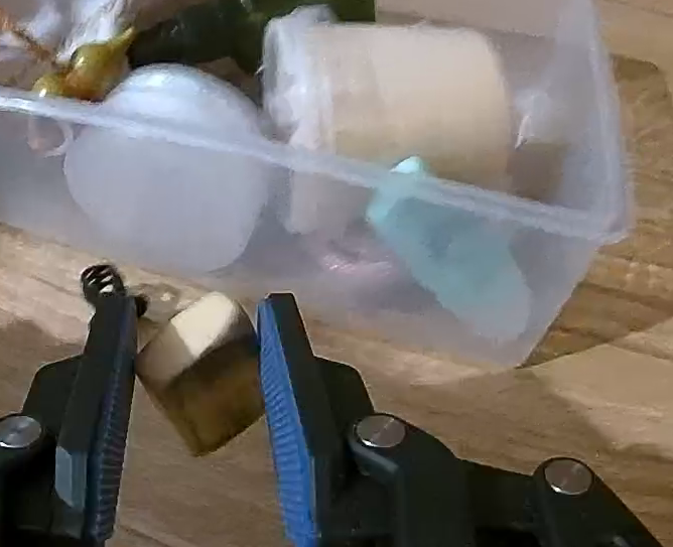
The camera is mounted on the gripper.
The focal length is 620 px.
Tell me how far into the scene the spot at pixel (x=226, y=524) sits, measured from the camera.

Depth: 16.4 centimetres.

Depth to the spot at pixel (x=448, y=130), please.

I'd say 16.7 centimetres.

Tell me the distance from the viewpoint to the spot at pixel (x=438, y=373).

Approximately 19.8 centimetres.

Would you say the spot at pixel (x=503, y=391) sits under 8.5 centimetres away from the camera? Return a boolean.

False

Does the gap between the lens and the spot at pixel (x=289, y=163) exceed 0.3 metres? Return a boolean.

False

